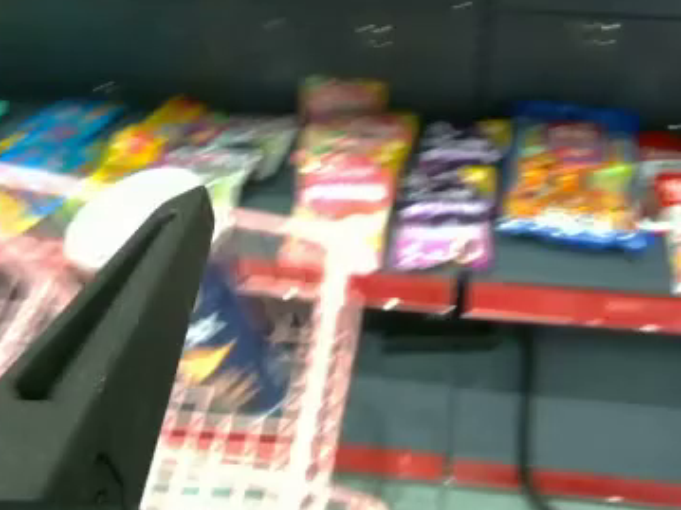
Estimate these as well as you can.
<question>Estimate the camera's range to the surface at column 209, row 0. Answer in centimeters.</question>
<answer>The surface at column 209, row 0 sits 80.7 cm from the camera.</answer>
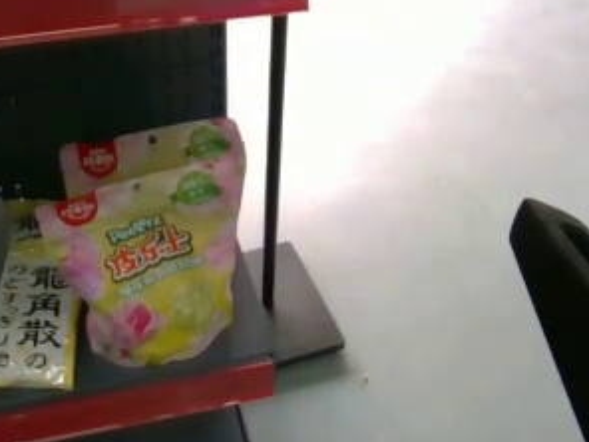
<question>Estimate the camera's range to the snack bags near column 140, row 255. Answer in centimeters.</question>
<answer>The snack bags near column 140, row 255 sits 57.3 cm from the camera.</answer>
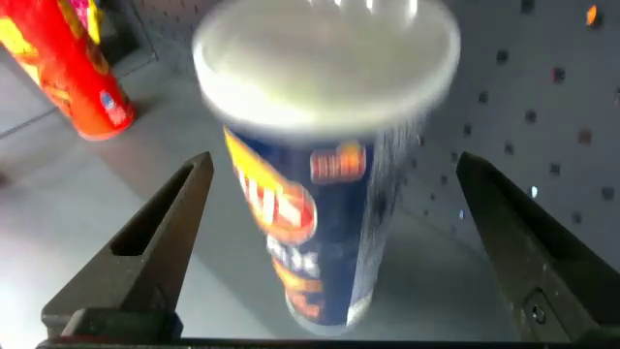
<question>Estimate the camera's range to the surface at column 131, row 176. Answer in centimeters.</question>
<answer>The surface at column 131, row 176 sits 32.4 cm from the camera.</answer>
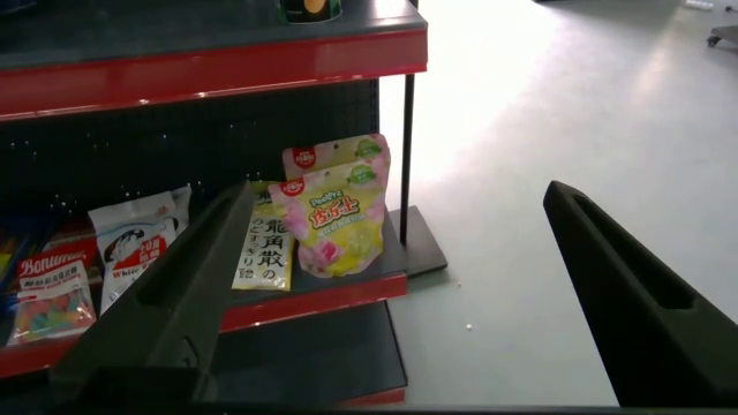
<question>Estimate the camera's range to the surface at column 596, row 29. Answer in centimeters.</question>
<answer>The surface at column 596, row 29 sits 259.9 cm from the camera.</answer>
